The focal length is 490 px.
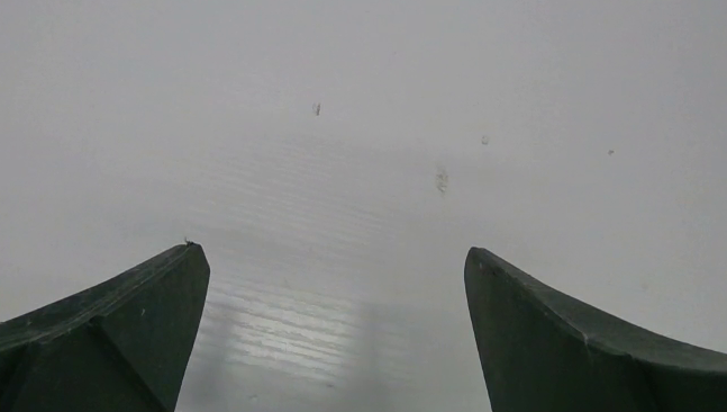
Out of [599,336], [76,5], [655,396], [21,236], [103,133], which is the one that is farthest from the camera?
[76,5]

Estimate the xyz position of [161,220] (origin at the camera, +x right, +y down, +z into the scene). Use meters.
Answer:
(-0.093, 0.006, 0.222)

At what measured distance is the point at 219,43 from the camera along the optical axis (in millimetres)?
259

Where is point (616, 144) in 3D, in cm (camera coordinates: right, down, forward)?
(14.5, -3.5, 28.3)

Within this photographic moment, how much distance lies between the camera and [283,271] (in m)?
0.224

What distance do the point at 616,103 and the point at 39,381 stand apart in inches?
12.26

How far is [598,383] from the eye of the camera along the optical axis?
7.0 centimetres

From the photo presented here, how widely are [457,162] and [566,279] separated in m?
0.081

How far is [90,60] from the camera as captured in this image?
243 millimetres

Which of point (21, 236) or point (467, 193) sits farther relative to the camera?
point (467, 193)

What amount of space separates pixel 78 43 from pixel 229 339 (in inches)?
6.72

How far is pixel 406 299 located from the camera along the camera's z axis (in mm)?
230

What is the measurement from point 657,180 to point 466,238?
0.124 meters

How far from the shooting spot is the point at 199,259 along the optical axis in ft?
0.467

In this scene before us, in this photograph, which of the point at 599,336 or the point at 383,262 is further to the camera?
the point at 383,262

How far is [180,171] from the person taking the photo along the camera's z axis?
23.1cm

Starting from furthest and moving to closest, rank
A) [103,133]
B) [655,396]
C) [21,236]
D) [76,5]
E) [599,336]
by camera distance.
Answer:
[76,5], [103,133], [21,236], [599,336], [655,396]

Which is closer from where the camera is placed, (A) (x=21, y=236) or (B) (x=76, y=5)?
(A) (x=21, y=236)

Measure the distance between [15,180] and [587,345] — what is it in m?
0.241

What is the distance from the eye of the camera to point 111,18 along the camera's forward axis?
25.3 cm

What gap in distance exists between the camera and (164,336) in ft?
0.380

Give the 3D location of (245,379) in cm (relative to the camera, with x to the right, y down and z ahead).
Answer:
(-5.0, 7.4, 20.6)

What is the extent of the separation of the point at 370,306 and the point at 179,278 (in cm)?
11.6
